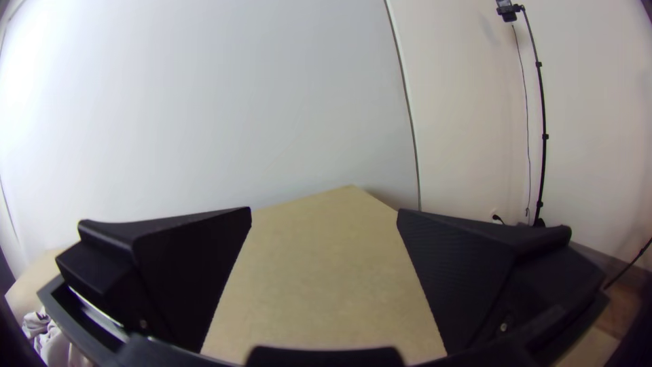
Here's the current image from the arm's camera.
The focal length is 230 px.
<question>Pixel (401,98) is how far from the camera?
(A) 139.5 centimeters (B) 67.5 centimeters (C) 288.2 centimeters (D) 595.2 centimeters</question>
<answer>B</answer>
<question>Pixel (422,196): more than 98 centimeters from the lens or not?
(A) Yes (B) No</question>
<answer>B</answer>
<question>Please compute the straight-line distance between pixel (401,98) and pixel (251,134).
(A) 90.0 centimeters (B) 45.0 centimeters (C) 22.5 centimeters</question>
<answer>B</answer>
